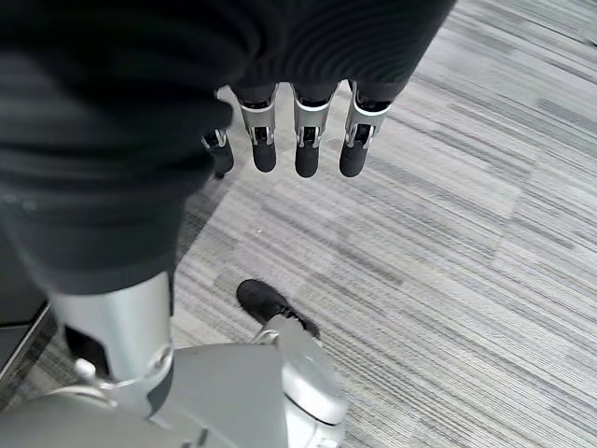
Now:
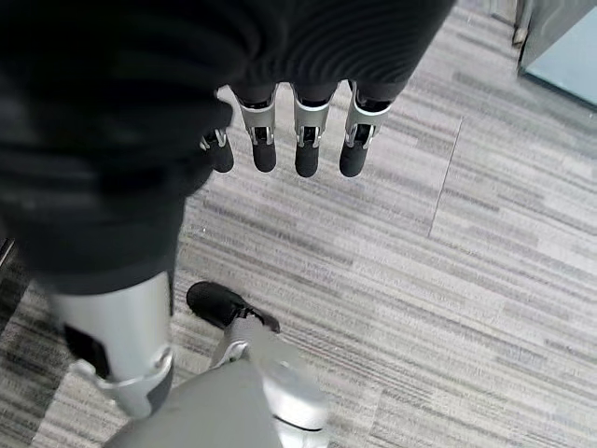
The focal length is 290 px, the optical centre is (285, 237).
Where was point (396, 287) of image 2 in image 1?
[447, 314]
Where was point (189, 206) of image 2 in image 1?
[248, 208]
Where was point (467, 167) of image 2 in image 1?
[542, 198]
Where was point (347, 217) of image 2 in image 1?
[401, 236]
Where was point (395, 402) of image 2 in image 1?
[431, 434]
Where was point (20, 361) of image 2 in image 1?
hidden
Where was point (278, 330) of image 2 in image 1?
[318, 338]
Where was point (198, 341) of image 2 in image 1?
[242, 334]
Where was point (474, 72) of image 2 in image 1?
[559, 98]
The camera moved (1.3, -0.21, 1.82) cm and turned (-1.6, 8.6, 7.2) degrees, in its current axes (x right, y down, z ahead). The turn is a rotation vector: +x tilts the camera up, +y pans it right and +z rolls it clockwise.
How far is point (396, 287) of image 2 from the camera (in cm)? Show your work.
Same point in image 1: (447, 314)
Lens distortion: small
Without the rotation = (447, 314) rotated by (1.6, -8.6, -7.2) degrees = (400, 284)
Disparity in x = 400 − 396 = 4 px, too small to triangulate
Estimated depth ≈ 56.0 cm
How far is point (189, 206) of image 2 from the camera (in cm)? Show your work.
Same point in image 1: (248, 208)
Lens distortion: small
Without the rotation = (248, 208) rotated by (1.6, -8.6, -7.2) degrees = (198, 207)
Disparity in x = 198 − 189 = 9 px, too small to triangulate
Estimated depth ≈ 56.4 cm
